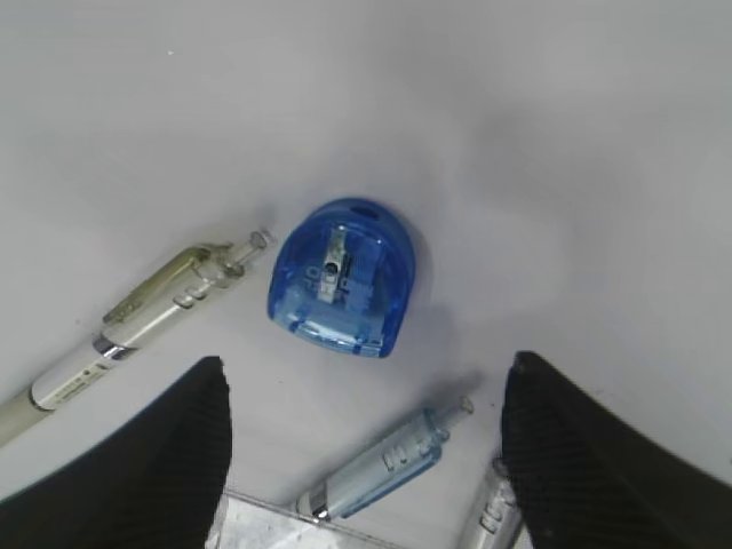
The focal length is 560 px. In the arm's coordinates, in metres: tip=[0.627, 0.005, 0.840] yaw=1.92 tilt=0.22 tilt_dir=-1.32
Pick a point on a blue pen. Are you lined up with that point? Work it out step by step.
Blue pen: at (382, 462)
Going straight down, the gripper lands at: (383, 308)
Error right in the image: about 0.000 m
Error up in the image: about -0.053 m
Image right, in the arm's axes = (cos(yaw), sin(yaw)) = (cos(1.92), sin(1.92)) = (-0.342, 0.940)
Image up, in the arm's axes = (-sin(yaw), cos(yaw)) = (-0.940, -0.342)
Move = error right * image right + error up * image up = 0.000 * (-0.342, 0.940) + (-0.053) * (-0.940, -0.342) = (0.050, 0.018) m
New position = tip + move = (0.627, 0.005) + (0.050, 0.018) = (0.677, 0.023) m
Distance to move = sqrt(0.050^2 + 0.018^2) = 0.053 m
Lined up (within 0.02 m)? 0.053 >= 0.02, so no
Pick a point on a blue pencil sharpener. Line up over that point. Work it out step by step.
Blue pencil sharpener: at (341, 279)
Going straight down, the gripper lands at: (383, 308)
Error right in the image: about -0.012 m
Error up in the image: about 0.006 m
Image right, in the arm's axes = (cos(yaw), sin(yaw)) = (cos(1.92), sin(1.92)) = (-0.342, 0.940)
Image up, in the arm's axes = (-sin(yaw), cos(yaw)) = (-0.940, -0.342)
Move = error right * image right + error up * image up = -0.012 * (-0.342, 0.940) + 0.006 * (-0.940, -0.342) = (-0.002, -0.013) m
New position = tip + move = (0.627, 0.005) + (-0.002, -0.013) = (0.625, -0.008) m
Distance to move = sqrt((-0.002)^2 + (-0.013)^2) = 0.013 m
Lined up to begin with (within 0.02 m)? 0.013 < 0.02, so yes
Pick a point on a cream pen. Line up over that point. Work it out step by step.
Cream pen: at (138, 332)
Going straight down, the gripper lands at: (383, 308)
Error right in the image: about -0.075 m
Error up in the image: about -0.018 m
Image right, in the arm's axes = (cos(yaw), sin(yaw)) = (cos(1.92), sin(1.92)) = (-0.342, 0.940)
Image up, in the arm's axes = (-sin(yaw), cos(yaw)) = (-0.940, -0.342)
Move = error right * image right + error up * image up = -0.075 * (-0.342, 0.940) + (-0.018) * (-0.940, -0.342) = (0.043, -0.064) m
New position = tip + move = (0.627, 0.005) + (0.043, -0.064) = (0.670, -0.059) m
Distance to move = sqrt(0.043^2 + (-0.064)^2) = 0.077 m
Lined up to begin with (within 0.02 m)? 0.077 >= 0.02, so no
